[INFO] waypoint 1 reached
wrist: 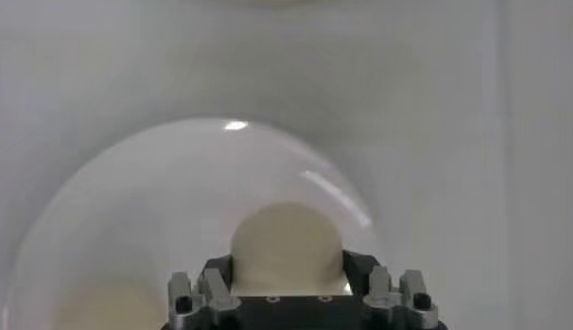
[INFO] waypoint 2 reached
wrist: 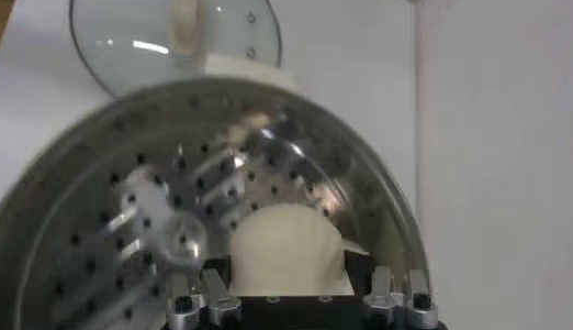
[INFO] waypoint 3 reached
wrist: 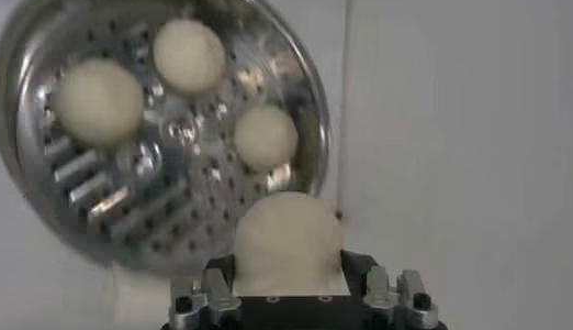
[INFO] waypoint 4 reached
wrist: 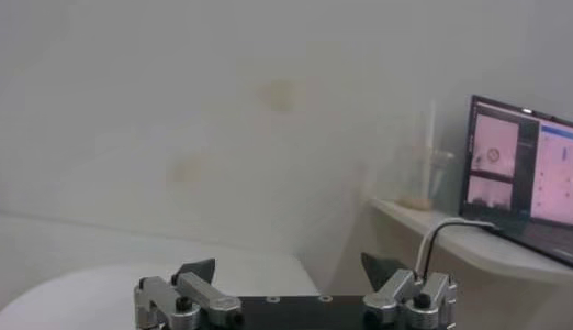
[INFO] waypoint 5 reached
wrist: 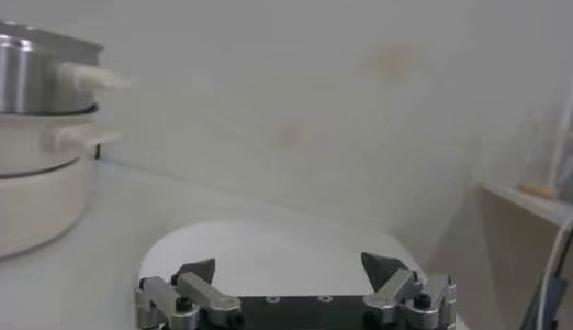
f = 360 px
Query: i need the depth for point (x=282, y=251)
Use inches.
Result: Roughly 19.7 inches
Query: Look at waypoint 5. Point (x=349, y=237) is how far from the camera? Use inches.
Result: Roughly 26.2 inches
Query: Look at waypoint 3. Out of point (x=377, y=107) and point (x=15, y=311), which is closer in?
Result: Point (x=15, y=311)
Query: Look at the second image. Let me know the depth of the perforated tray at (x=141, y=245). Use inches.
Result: Roughly 11.0 inches
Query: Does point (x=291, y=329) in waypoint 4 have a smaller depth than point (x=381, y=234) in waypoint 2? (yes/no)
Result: Yes
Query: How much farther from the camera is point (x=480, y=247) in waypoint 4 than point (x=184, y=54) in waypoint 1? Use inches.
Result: 6.9 inches
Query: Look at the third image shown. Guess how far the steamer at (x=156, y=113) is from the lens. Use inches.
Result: Roughly 15.0 inches
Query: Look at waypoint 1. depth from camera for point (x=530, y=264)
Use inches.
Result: Roughly 16.4 inches
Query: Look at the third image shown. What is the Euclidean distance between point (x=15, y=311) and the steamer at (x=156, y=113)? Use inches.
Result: Roughly 11.1 inches
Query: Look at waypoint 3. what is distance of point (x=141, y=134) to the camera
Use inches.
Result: Roughly 14.5 inches
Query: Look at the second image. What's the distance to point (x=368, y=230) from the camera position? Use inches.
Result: Roughly 12.8 inches
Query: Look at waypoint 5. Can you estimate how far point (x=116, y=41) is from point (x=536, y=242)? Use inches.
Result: Roughly 37.3 inches
